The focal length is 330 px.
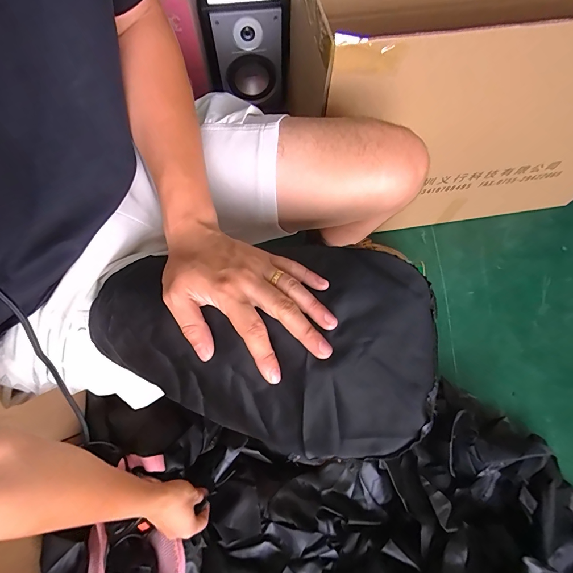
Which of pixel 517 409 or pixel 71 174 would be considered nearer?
pixel 71 174

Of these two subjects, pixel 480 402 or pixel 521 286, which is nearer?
pixel 480 402

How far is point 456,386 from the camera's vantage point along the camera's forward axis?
2.596 ft

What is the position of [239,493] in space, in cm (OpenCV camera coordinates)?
(-9.1, 39.6, 62.4)

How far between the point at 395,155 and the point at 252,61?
24.99 inches

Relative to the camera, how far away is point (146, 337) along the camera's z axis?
0.317 meters

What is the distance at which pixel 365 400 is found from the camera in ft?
0.880

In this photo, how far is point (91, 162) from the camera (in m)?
0.324

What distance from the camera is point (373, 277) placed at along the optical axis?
32.2 centimetres

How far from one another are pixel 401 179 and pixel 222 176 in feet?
0.698

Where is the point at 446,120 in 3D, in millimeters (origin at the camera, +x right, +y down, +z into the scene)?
(229, -237, 467)

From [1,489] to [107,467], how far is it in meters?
0.138

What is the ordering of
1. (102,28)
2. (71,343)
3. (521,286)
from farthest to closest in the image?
1. (521,286)
2. (71,343)
3. (102,28)

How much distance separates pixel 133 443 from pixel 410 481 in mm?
546

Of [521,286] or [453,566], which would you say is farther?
[521,286]

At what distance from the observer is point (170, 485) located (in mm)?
500

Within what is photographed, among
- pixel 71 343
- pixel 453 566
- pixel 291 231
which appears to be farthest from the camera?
pixel 453 566

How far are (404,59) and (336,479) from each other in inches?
27.91

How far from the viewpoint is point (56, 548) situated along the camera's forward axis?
519 mm

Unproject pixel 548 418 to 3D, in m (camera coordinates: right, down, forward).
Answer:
(0.611, 0.306, 0.761)

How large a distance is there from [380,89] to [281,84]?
408 millimetres

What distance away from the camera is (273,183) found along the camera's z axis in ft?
1.301

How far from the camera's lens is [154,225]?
0.416m
